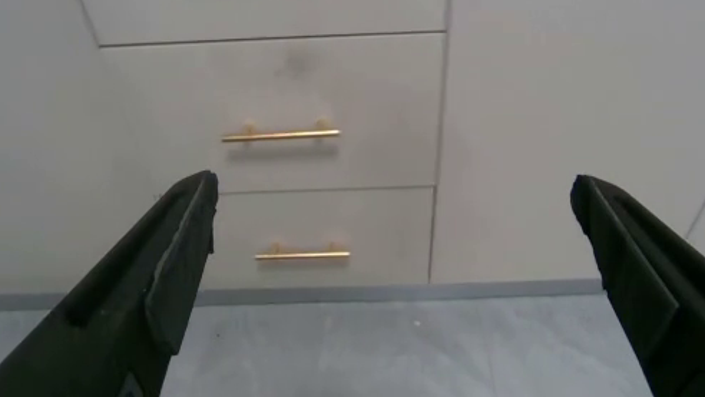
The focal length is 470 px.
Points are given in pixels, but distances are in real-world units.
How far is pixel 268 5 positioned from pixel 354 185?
287 millimetres

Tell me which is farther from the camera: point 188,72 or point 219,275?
point 219,275

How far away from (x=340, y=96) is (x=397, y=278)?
1.321 feet

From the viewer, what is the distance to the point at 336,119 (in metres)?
0.630

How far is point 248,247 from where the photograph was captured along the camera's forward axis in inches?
31.90

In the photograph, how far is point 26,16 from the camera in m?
0.538

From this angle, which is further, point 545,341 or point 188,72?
point 545,341

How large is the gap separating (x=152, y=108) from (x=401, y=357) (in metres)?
0.544

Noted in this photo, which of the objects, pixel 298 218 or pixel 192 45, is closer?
pixel 192 45

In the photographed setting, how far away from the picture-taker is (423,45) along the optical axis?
55.9cm

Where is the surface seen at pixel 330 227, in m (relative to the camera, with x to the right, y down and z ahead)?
(-0.036, 0.046, 0.772)

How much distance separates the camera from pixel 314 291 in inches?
35.21

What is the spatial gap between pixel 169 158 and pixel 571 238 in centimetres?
66.4

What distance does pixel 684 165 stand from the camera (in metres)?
0.692

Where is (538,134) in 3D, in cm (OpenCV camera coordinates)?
(25.9, -9.1, 64.9)

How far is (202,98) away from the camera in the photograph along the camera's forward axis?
1.997ft

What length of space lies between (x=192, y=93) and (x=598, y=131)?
552 mm

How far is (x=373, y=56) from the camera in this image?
0.569 meters

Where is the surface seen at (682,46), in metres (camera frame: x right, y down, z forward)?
(0.406, -0.187, 0.562)

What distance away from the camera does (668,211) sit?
0.763 meters

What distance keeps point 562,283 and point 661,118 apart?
1.204 ft
